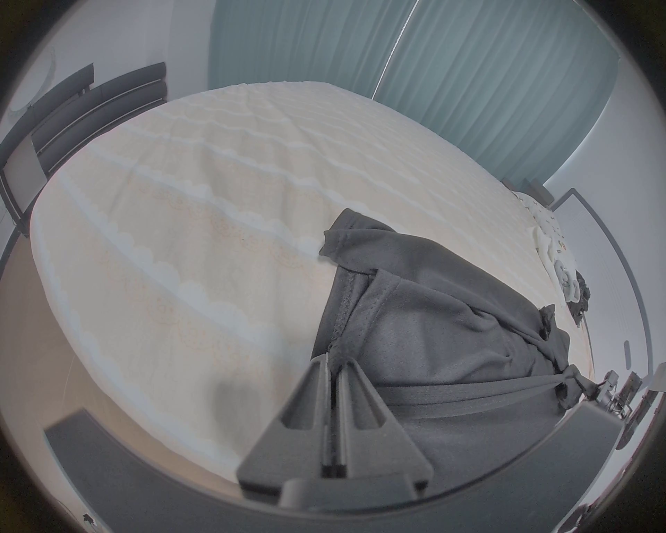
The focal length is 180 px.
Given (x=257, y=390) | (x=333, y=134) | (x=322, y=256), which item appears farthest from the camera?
(x=333, y=134)

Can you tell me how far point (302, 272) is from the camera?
0.437 feet

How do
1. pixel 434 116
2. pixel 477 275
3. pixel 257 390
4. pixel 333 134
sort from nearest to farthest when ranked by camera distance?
pixel 257 390
pixel 477 275
pixel 333 134
pixel 434 116

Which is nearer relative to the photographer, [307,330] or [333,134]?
[307,330]

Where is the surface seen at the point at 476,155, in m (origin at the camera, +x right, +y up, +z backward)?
(1.217, 0.941, -1.108)

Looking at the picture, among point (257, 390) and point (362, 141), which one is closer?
point (257, 390)

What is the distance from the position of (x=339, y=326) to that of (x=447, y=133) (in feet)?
5.630

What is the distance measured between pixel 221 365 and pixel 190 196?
14.9 centimetres

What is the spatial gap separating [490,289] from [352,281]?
0.586ft

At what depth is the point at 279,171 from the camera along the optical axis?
0.615 feet

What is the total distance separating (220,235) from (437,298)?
0.594 feet

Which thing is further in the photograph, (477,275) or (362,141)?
(362,141)

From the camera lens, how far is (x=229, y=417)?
0.236 ft

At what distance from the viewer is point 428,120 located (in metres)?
1.047

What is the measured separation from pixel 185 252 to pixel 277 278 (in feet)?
0.243

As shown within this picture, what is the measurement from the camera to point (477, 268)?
172 millimetres

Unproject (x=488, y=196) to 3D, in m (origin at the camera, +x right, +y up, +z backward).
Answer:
(0.522, 0.235, -0.461)

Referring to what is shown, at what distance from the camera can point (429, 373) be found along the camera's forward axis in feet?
0.364

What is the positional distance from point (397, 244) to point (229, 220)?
0.142 metres

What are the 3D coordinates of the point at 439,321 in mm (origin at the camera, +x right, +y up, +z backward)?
(91, -46, -135)

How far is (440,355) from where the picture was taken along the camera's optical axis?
0.121 m

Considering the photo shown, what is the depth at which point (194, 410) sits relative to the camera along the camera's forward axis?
0.067 meters

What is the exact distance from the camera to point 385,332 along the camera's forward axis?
119 mm
